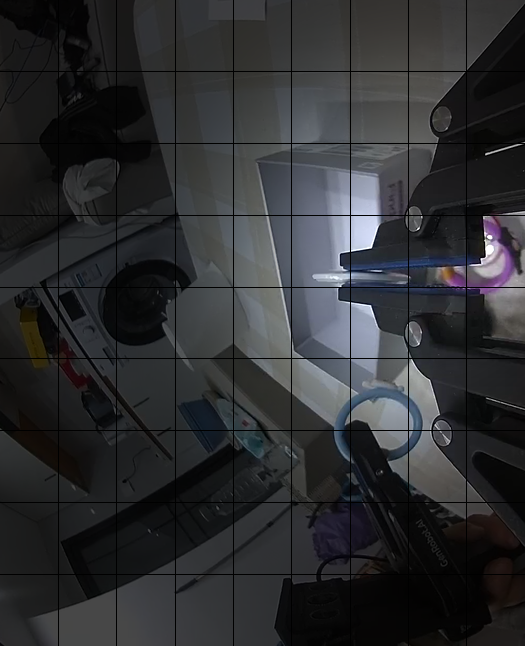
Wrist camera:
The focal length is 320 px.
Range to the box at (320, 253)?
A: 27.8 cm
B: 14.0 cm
A
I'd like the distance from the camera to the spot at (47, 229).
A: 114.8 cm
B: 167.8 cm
A
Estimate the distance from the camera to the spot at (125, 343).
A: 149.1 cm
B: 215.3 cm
A
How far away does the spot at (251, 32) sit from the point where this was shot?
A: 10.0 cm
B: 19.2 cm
B
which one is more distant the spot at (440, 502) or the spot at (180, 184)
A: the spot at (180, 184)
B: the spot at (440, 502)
A
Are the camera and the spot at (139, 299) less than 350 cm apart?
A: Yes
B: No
A
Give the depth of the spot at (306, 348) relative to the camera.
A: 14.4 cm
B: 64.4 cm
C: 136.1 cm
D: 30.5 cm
D
